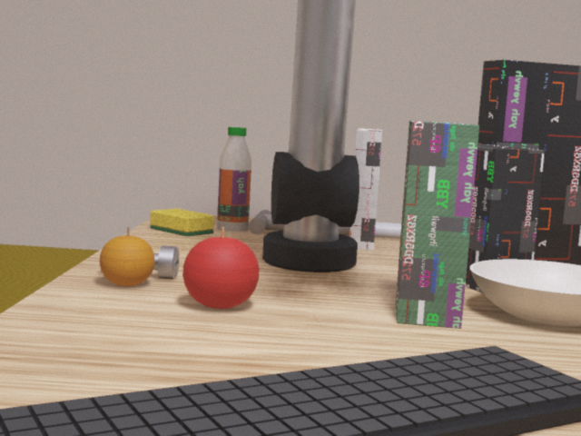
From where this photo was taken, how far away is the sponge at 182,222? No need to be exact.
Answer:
about 123 cm
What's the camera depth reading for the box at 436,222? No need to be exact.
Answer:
about 77 cm
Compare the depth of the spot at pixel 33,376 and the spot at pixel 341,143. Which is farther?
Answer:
the spot at pixel 341,143
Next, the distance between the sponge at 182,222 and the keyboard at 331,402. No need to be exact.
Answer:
about 74 cm
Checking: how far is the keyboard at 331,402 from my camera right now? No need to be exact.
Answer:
about 52 cm
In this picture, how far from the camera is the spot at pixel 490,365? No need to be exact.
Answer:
about 62 cm
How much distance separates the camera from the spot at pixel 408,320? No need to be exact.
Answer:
about 79 cm
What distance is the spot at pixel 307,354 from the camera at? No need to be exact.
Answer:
about 67 cm
